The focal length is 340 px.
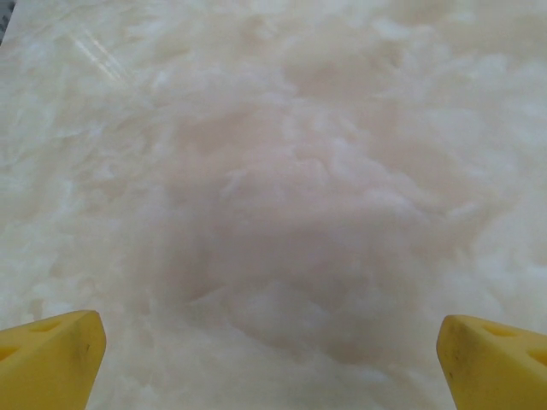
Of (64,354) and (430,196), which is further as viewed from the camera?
(430,196)

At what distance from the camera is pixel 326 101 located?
0.648 ft

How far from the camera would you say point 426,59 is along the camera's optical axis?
0.191 meters

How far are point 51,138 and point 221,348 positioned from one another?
0.655 feet

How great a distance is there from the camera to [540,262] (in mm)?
141

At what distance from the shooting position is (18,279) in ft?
0.675

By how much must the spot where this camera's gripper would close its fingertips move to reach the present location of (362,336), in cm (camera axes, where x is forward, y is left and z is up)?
(5.4, -4.1, -2.3)

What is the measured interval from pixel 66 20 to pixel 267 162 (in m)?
0.254

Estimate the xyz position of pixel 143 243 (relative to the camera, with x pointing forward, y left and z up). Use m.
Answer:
(0.193, 0.072, -0.021)

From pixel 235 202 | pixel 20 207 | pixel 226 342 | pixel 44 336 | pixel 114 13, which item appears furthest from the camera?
pixel 114 13

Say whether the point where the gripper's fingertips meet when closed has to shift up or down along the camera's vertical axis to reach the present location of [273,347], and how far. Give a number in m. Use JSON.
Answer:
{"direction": "down", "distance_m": 0.030}

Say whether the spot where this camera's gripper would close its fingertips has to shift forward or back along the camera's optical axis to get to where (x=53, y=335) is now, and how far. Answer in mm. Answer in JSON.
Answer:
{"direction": "back", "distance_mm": 18}

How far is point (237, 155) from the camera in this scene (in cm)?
19.9

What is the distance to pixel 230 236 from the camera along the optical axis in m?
0.181

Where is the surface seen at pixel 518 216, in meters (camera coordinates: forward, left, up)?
(0.150, -0.113, -0.004)

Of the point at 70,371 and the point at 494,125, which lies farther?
the point at 494,125

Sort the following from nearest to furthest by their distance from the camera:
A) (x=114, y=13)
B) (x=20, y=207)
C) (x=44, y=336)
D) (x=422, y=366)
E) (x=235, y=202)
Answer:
(x=44, y=336) < (x=422, y=366) < (x=235, y=202) < (x=20, y=207) < (x=114, y=13)

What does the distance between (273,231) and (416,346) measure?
83mm

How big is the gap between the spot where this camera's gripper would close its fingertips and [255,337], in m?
0.070

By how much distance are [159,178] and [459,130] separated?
17.0cm

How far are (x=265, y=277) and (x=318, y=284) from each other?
0.087 feet

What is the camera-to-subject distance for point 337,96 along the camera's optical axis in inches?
7.75

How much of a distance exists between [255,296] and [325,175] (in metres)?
0.073

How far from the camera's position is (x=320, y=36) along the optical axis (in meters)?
0.217

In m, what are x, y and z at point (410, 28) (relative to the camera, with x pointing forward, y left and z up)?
(0.202, -0.087, 0.109)

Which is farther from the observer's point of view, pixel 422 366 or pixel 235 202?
pixel 235 202

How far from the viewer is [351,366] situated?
14.5 cm
